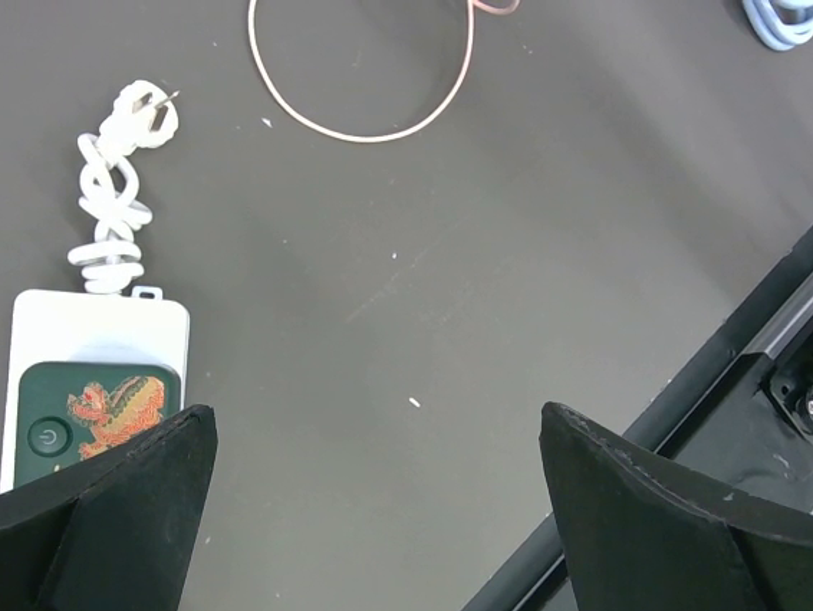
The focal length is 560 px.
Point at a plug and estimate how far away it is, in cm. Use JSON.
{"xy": [142, 121], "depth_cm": 28.5}
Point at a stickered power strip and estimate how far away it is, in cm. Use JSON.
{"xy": [98, 365], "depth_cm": 21.8}
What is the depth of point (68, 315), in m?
0.267
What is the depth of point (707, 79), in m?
0.407
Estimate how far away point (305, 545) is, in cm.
32.4
